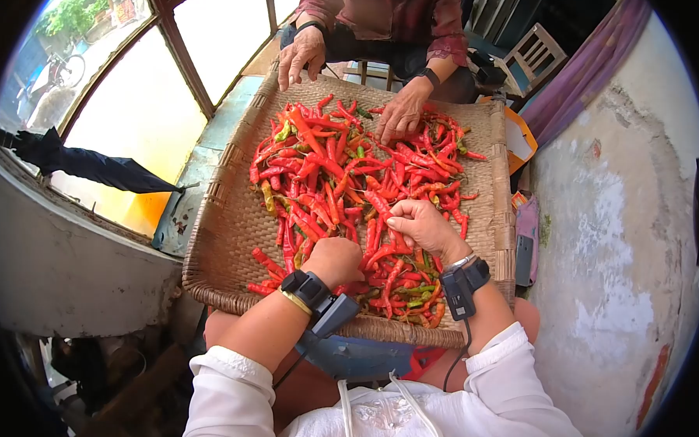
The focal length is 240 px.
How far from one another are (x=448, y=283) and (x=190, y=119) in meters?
1.093

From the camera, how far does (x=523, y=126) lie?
0.674 m

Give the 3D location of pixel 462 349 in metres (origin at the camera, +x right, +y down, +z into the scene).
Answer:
(0.183, 0.214, 0.317)

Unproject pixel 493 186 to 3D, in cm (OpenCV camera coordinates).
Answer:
(32.0, -7.0, 45.8)

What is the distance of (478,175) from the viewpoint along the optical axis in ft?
1.644

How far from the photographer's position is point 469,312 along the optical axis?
26.6 cm

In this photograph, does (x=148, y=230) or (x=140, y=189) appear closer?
(x=140, y=189)

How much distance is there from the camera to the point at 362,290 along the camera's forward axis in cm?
42.6

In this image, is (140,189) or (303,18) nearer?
(303,18)

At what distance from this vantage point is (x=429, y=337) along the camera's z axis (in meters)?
0.321

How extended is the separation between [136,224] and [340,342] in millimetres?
812

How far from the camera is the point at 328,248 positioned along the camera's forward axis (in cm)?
34.9

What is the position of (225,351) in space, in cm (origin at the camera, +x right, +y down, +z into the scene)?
(-14.4, 15.7, 22.3)

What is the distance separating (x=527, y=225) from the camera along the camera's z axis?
0.649 m

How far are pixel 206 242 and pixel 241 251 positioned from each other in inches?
2.98

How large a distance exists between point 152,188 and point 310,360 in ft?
2.546

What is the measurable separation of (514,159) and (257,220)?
77.5cm

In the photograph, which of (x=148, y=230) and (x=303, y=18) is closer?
(x=303, y=18)

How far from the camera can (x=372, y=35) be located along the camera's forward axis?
588 millimetres

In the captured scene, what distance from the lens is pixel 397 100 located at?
0.460m

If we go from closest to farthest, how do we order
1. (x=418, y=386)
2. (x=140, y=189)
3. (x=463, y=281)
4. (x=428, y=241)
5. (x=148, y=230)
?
1. (x=463, y=281)
2. (x=428, y=241)
3. (x=418, y=386)
4. (x=140, y=189)
5. (x=148, y=230)

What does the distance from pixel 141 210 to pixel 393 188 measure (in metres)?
0.832

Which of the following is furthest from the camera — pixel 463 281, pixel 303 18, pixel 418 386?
pixel 303 18
